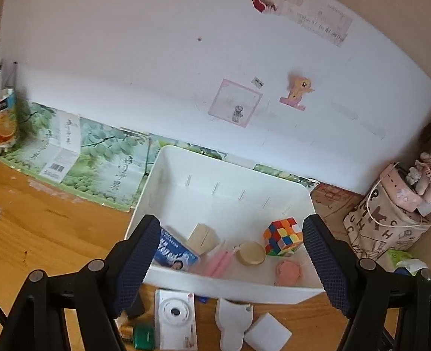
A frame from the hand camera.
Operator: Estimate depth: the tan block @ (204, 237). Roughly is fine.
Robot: 38 cm
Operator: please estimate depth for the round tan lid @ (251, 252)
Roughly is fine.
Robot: 39 cm
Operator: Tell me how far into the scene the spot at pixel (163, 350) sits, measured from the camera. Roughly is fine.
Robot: 24 cm
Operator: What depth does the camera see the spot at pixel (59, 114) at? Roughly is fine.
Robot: 38 cm
